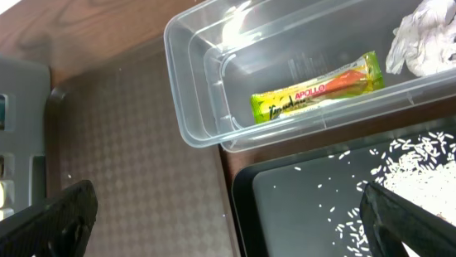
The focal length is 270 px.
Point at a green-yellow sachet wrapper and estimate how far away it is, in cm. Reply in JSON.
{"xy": [314, 95], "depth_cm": 28.4}
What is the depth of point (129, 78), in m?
0.407
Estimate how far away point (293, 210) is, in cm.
28.7
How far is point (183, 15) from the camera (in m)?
0.259
